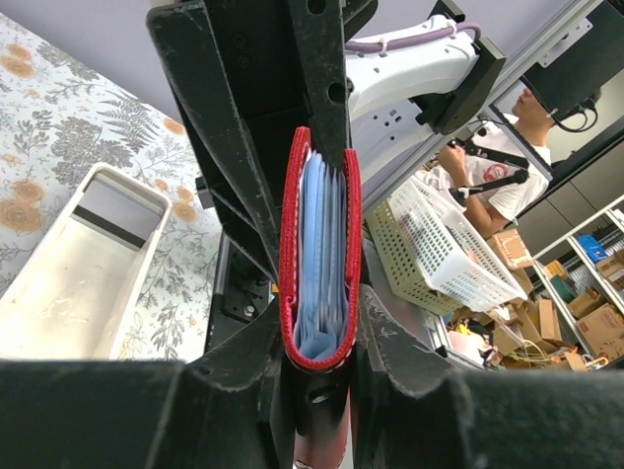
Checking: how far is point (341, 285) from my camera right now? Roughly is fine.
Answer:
4 inches
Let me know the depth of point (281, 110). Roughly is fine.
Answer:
7 inches
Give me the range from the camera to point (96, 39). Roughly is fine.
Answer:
29 inches
